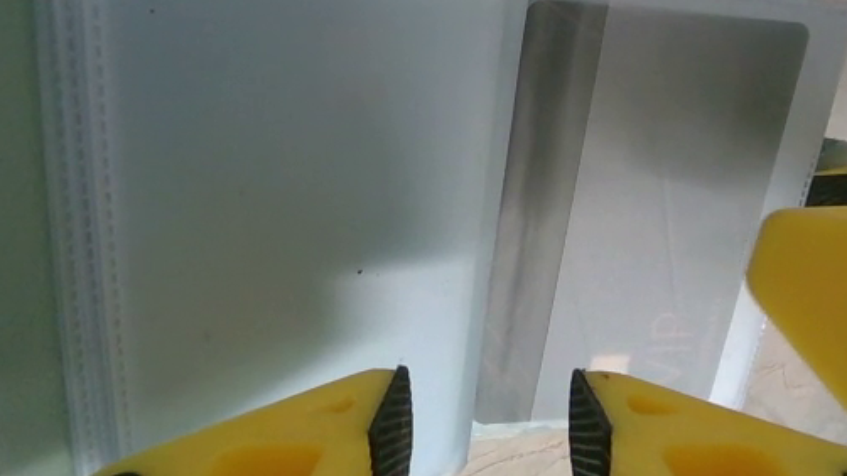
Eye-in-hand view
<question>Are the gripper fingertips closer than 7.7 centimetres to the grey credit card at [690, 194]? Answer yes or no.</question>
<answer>Yes.</answer>
